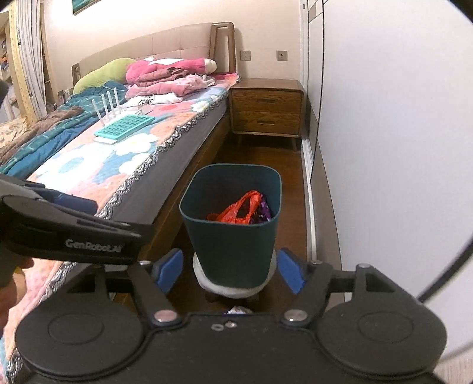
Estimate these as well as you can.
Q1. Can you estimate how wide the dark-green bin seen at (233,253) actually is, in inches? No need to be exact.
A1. 8

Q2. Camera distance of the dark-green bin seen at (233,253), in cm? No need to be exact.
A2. 48

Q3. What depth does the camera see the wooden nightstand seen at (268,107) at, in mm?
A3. 1335

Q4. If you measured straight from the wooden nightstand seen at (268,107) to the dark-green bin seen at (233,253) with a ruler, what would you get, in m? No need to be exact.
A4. 1.15

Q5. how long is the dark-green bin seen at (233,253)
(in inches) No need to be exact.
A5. 13

